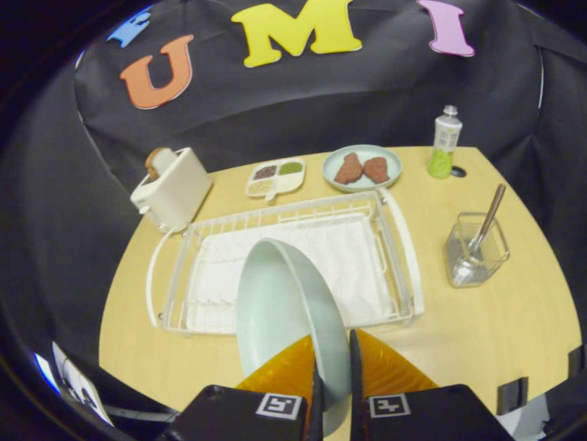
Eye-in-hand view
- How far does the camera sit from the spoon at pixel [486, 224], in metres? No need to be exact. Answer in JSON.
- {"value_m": 0.26}
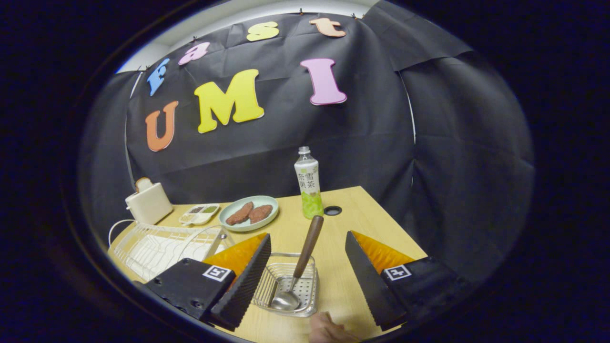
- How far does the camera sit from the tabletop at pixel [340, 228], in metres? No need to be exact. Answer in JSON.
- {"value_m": 0.33}
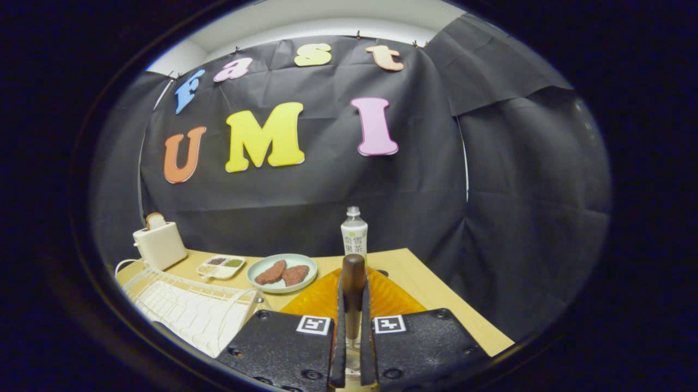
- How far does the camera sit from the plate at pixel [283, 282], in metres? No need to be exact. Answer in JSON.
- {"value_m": 0.38}
